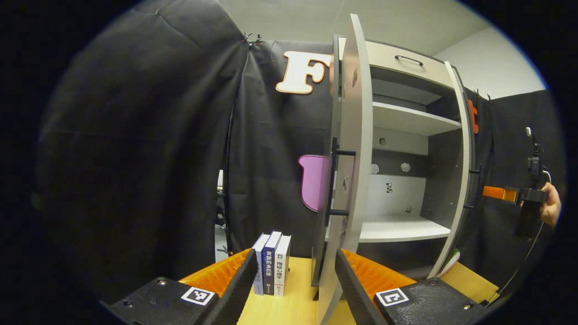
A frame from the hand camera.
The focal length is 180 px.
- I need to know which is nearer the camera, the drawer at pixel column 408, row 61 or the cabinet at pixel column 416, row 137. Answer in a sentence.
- Of the drawer at pixel column 408, row 61 and the cabinet at pixel column 416, row 137, nearest the camera position is the drawer.
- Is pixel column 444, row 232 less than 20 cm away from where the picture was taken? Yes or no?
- no
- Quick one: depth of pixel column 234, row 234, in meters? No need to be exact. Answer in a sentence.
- Pixel column 234, row 234 sits 0.75 m from the camera.
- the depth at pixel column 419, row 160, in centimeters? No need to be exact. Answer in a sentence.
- The camera is separated from pixel column 419, row 160 by 66 cm.
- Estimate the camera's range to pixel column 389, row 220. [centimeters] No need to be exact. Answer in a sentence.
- The camera is separated from pixel column 389, row 220 by 61 cm.
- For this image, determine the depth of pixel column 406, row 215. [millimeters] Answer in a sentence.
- Pixel column 406, row 215 is at a depth of 660 mm.
